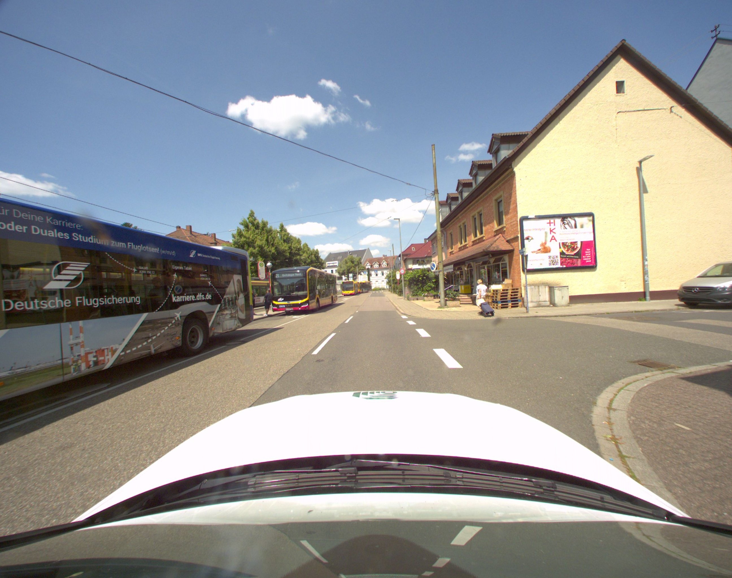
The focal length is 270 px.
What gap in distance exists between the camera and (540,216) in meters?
14.0

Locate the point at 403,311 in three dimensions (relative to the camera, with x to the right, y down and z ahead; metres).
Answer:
(1.99, 1.46, 17.00)

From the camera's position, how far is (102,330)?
4.65m

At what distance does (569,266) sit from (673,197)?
21.3ft

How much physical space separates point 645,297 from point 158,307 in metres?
20.3

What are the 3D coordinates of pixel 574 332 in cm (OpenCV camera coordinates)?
(561, 124, 756)

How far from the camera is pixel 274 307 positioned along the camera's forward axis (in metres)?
18.1

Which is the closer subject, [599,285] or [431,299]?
[599,285]

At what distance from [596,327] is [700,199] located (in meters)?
13.2

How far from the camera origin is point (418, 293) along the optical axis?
93.0 ft

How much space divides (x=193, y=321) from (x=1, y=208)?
393cm

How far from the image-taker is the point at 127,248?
5.26 m

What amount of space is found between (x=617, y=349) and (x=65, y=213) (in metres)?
10.5

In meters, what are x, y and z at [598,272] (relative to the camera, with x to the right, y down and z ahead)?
(11.73, -0.77, 14.12)

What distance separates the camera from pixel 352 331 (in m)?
9.50

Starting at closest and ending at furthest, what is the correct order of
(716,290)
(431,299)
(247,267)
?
(247,267) < (716,290) < (431,299)

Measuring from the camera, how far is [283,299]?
59.0 feet

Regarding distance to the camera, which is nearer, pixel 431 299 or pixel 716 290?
pixel 716 290

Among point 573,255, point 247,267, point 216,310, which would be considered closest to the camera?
point 216,310

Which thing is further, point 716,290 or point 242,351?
point 716,290

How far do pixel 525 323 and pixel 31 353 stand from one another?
11446 millimetres

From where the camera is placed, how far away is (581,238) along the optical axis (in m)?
14.0

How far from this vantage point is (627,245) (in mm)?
14082
